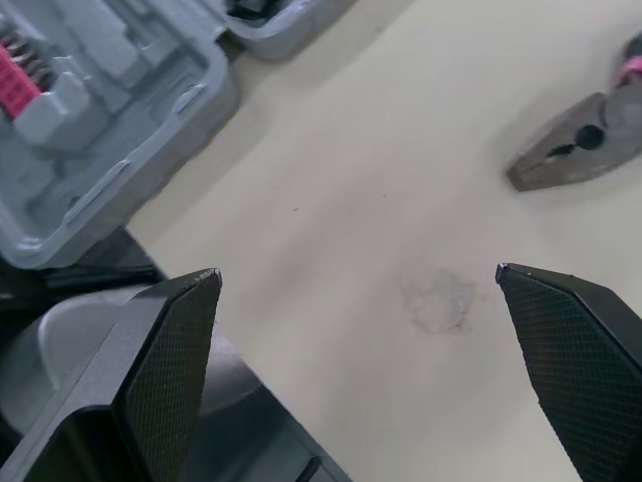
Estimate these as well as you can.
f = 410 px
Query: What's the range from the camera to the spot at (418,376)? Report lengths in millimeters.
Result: 149 millimeters
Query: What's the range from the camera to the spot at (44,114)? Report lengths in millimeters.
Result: 171 millimeters
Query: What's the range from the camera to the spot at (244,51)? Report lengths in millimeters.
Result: 182 millimeters
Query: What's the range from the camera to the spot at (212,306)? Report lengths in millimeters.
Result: 100 millimeters
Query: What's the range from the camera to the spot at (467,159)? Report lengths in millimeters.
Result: 160 millimeters
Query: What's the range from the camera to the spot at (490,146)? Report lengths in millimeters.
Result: 160 millimeters
